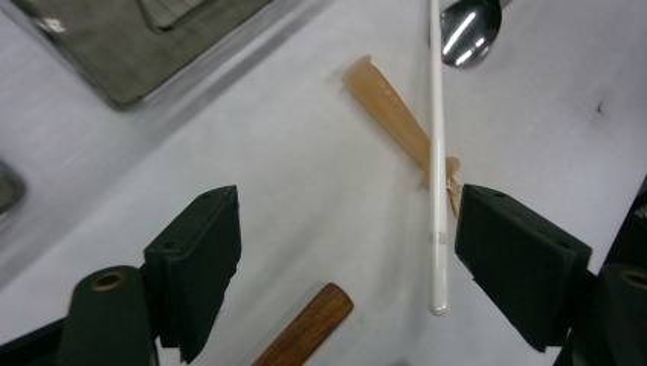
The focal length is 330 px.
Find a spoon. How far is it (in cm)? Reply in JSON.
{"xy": [470, 19], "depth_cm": 20.9}
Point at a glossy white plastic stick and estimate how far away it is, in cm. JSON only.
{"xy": [437, 186], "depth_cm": 17.0}
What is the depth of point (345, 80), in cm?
18.7
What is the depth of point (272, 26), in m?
0.196
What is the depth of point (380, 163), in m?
0.182
